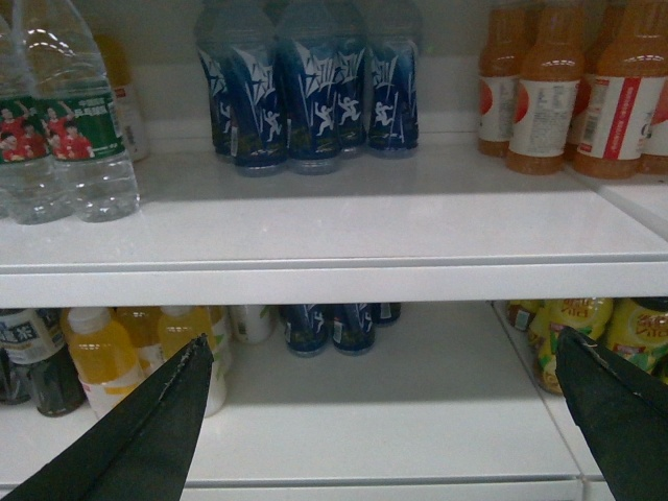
Query: How far away from the viewer does the surface at 579,166 sit?
Result: ~48.1 centimetres
Query: Figure out whether the surface at 590,275 or the surface at 8,361 is nearer the camera.
Result: The surface at 590,275
Query: Less than 30 centimetres between the lens and the surface at 493,126? (yes/no)
Result: No
Query: Say the depth of the surface at 197,418.
Result: ~9.2 centimetres
Query: does the camera sit more than 20 centimetres from the surface at 8,245
(yes/no)
Result: Yes
Query: What's the length of the vector from the surface at 590,275 to the surface at 413,130?
Result: ~30.9 centimetres
